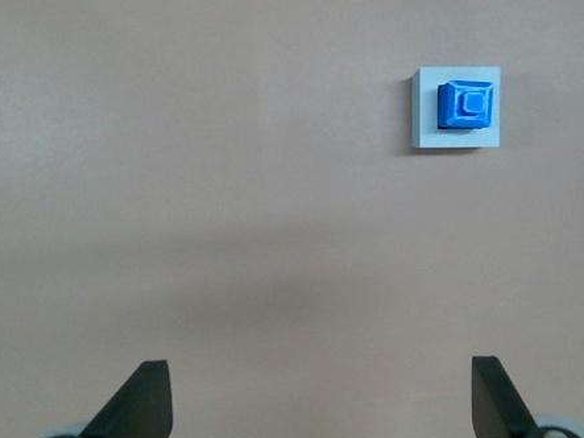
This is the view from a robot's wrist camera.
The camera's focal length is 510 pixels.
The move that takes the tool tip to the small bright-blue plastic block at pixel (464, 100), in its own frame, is 120 mm to the right, 87 mm up and 394 mm forward.
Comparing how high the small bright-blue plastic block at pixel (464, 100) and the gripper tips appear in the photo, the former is higher.
